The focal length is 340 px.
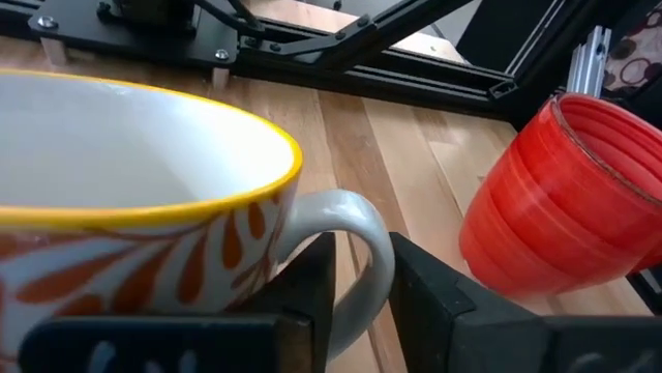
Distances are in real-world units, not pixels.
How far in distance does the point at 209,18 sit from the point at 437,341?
294mm

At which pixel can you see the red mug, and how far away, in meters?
(559, 207), 0.151 meters

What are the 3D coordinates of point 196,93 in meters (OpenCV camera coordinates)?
(-0.103, -0.071, 0.249)

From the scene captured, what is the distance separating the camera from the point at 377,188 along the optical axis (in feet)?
0.794

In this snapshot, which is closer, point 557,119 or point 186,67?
point 557,119

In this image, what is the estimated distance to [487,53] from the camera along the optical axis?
2534 millimetres

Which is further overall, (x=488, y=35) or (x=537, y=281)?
(x=488, y=35)

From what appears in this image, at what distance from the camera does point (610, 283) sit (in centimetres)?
25.0

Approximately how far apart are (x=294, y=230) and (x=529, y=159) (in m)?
0.136

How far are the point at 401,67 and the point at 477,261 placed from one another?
0.228 m

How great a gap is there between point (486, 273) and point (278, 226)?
0.564 feet

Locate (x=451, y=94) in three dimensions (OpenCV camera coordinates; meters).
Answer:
(0.117, -0.094, 0.332)

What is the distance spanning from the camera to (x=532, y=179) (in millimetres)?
161

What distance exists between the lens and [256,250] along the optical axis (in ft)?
0.229

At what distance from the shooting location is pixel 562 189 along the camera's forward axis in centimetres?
14.9

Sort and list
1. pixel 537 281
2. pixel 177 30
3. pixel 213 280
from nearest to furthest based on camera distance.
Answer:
pixel 213 280 → pixel 537 281 → pixel 177 30

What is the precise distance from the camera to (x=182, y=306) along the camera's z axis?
0.061 metres

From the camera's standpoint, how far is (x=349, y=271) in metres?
0.190
